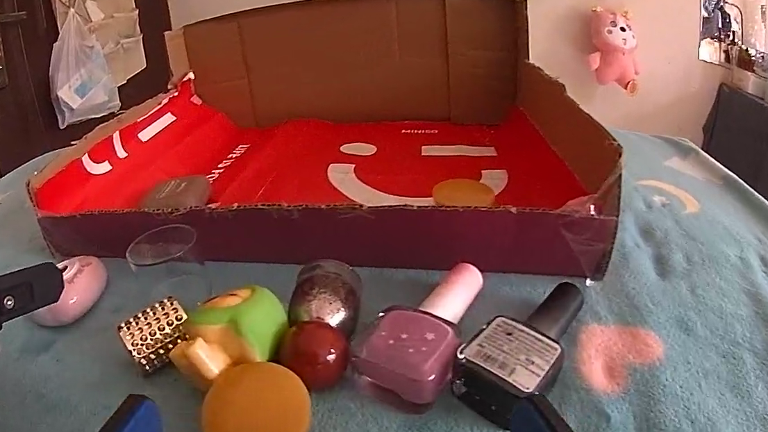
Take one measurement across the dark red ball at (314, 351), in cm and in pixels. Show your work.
Actual size ≈ 2.6 cm
Edges: (289, 329), (342, 376)
Size in the image = √((342 - 289)² + (376 - 329)²) = 71 px
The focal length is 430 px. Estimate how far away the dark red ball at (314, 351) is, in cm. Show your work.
Distance = focal length · actual size / size in the image = 430 · 2.6 / 71 = 15.7 cm
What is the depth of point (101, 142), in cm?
30.6
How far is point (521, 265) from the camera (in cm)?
19.8
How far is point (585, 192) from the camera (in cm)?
20.2
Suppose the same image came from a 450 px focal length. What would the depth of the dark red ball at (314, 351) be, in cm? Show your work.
Distance = focal length · actual size / size in the image = 450 · 2.6 / 71 = 16.5 cm
